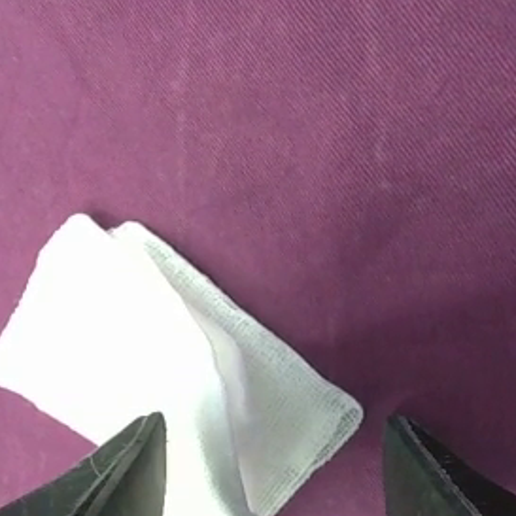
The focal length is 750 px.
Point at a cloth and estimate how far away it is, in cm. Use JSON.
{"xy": [120, 333], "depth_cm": 16.3}
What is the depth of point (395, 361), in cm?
14.3
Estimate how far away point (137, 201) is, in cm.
15.6
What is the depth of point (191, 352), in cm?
15.7
